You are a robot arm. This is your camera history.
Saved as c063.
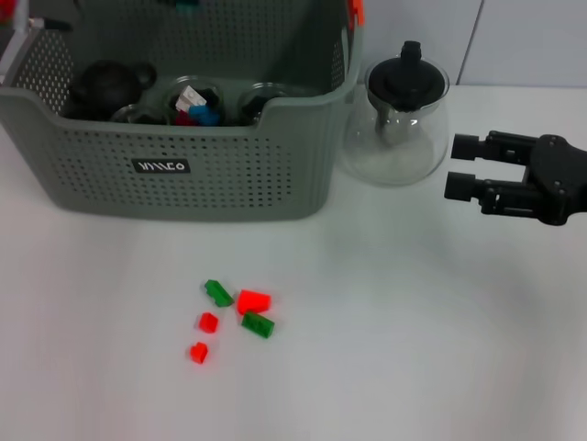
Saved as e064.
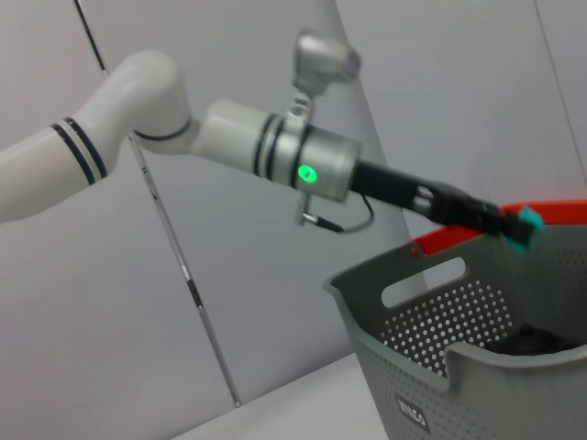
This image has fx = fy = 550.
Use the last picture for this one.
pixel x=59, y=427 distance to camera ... 79.5 cm.
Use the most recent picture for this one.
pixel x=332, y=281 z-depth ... 59.3 cm.
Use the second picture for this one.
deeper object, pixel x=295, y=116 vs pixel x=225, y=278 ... Pixel x=225, y=278.
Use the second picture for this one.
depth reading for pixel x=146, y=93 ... 48.1 cm.
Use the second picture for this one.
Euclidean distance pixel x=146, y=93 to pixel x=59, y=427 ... 55.1 cm.
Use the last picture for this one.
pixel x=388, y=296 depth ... 92.3 cm.
